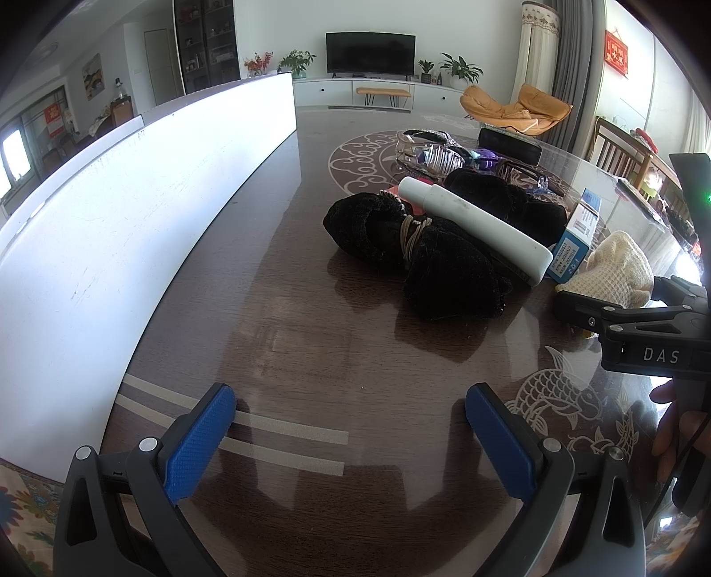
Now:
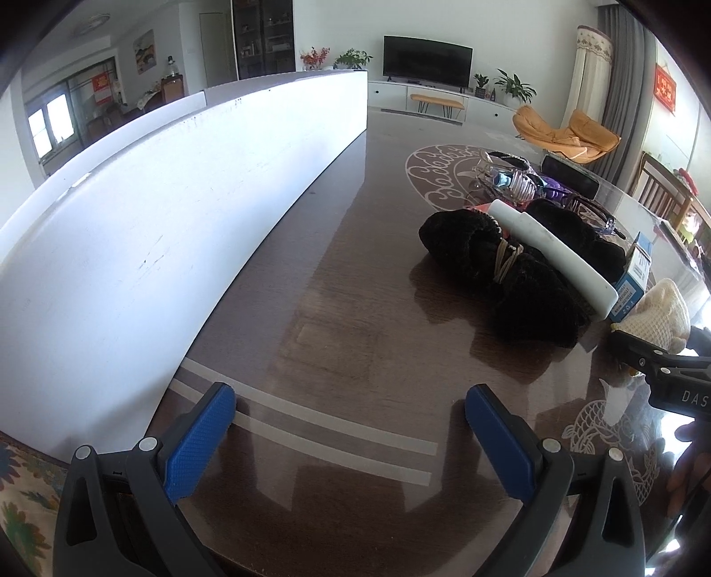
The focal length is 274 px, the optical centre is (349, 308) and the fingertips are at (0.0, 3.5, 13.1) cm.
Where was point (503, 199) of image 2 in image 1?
[419, 177]
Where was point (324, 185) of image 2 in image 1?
[248, 192]
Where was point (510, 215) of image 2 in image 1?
[421, 191]
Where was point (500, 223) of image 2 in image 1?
[409, 200]
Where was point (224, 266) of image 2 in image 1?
[151, 285]
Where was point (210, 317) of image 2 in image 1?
[144, 333]
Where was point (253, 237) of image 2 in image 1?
[177, 254]
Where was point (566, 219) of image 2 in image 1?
[489, 184]
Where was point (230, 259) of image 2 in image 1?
[157, 278]
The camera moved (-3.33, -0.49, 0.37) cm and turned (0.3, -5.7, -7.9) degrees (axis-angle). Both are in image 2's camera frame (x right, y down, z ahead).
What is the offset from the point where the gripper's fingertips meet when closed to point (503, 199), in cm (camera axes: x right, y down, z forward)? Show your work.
Match in image 1: (419, 177)
Lens distortion: too large to triangulate
Depth by eye ≈ 18.5 cm
Right of the camera ≈ 12.5 cm
Down from the camera ≈ -8.9 cm
Offset = (right, down, depth) − fingertips = (12.5, -8.9, 18.5) − (0.0, 3.5, 13.1) = (12.5, -12.4, 5.4) cm
Between the fingers? no
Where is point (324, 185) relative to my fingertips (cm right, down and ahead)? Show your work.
Match in image 1: (248, 192)
Lens distortion: too large to triangulate
Depth by eye ≈ 23.3 cm
Right of the camera ≈ -2.3 cm
Down from the camera ≈ -11.3 cm
Offset = (right, down, depth) − fingertips = (-2.3, -11.3, 23.3) − (0.0, 3.5, 13.1) = (-2.3, -14.8, 10.2) cm
Between the fingers? no
